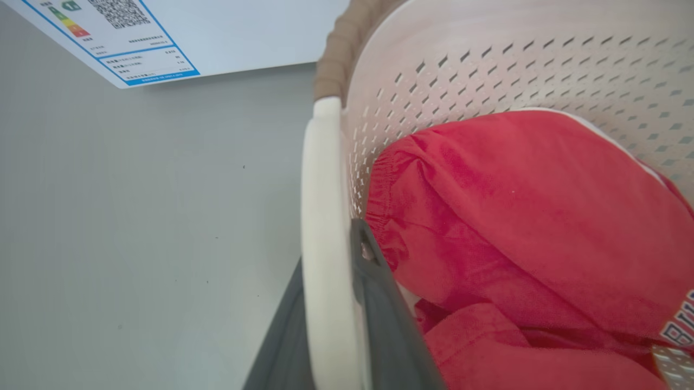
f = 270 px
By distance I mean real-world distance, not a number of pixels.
distance from point (281,123) to point (172,214) is roughly 118 millimetres
The z-distance from the camera to point (543,170) is 186 millimetres.
Going straight from point (543,170) to point (116,356) covers 349 millimetres.
